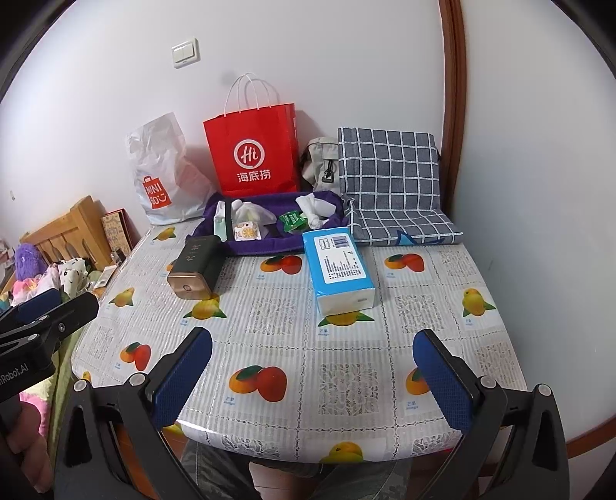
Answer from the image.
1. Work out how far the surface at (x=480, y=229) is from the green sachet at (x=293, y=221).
Around 20.9 in
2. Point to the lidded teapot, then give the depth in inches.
I can't tell, because I don't see any lidded teapot.
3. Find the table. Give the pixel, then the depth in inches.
(x=347, y=385), 11.2 in
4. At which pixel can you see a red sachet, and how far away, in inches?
I don't see a red sachet.
